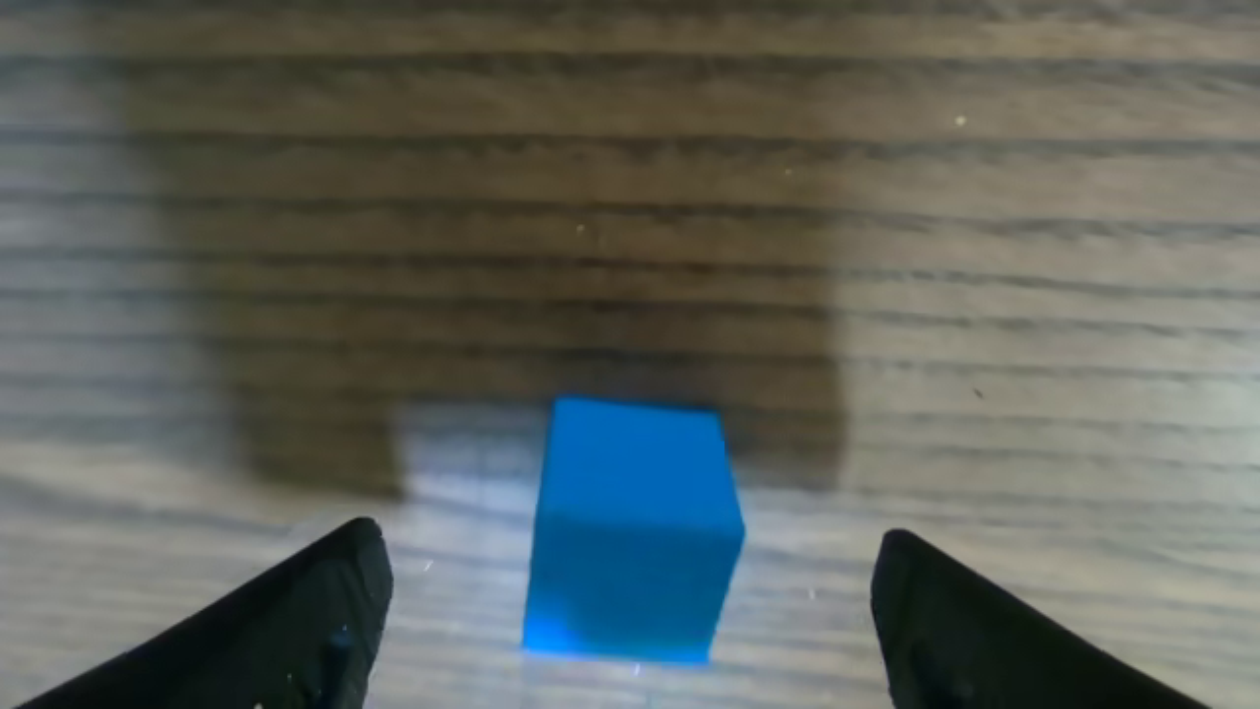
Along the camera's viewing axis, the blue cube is 8 centimetres out.
